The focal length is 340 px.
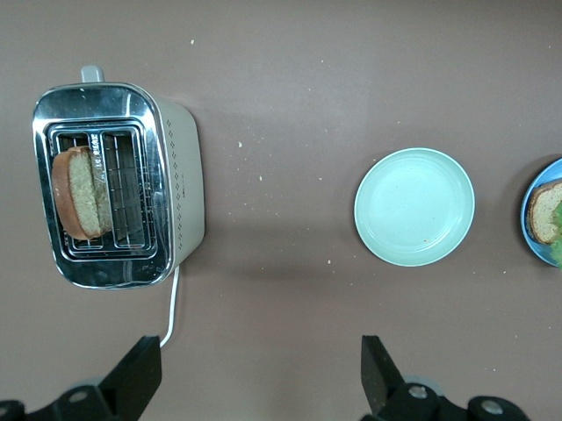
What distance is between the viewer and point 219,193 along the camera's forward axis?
583 mm

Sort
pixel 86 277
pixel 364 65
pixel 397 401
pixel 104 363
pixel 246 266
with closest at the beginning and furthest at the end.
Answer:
pixel 397 401 → pixel 86 277 → pixel 364 65 → pixel 246 266 → pixel 104 363

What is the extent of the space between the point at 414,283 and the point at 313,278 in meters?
0.181

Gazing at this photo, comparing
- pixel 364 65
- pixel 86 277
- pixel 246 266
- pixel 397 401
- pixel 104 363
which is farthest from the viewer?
pixel 104 363

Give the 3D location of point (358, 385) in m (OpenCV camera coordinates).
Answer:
(0.142, 0.326, 0.643)

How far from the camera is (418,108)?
0.555 meters

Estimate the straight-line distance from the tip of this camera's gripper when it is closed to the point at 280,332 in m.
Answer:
0.488

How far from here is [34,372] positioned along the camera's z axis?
65.0 centimetres

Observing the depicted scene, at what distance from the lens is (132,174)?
437 mm

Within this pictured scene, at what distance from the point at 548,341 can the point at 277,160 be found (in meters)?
0.596

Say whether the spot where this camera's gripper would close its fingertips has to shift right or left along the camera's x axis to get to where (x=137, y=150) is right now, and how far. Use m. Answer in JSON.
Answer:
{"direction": "left", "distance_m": 0.159}

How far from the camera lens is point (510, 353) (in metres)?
0.628

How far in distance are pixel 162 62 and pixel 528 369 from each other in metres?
0.852

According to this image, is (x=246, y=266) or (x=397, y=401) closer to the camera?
(x=397, y=401)

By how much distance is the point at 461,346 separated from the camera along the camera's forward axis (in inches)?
24.66

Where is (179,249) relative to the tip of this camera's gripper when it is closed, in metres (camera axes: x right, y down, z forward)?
(-0.126, -0.016, 0.280)

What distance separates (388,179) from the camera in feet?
1.860

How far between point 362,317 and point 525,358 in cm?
31.8

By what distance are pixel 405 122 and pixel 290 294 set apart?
0.355 meters

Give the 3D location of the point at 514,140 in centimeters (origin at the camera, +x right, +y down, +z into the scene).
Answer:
(38.4, -12.3, 56.2)

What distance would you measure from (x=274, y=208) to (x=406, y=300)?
0.953ft

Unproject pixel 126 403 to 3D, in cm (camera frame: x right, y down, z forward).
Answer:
(-5.5, 6.6, 11.8)

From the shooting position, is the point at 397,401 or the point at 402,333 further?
the point at 402,333

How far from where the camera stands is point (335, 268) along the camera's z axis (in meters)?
0.604

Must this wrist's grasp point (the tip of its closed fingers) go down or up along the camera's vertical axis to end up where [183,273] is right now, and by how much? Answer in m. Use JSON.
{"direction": "down", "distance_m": 0.043}

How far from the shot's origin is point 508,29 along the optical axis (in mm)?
532

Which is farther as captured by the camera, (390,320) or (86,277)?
(390,320)
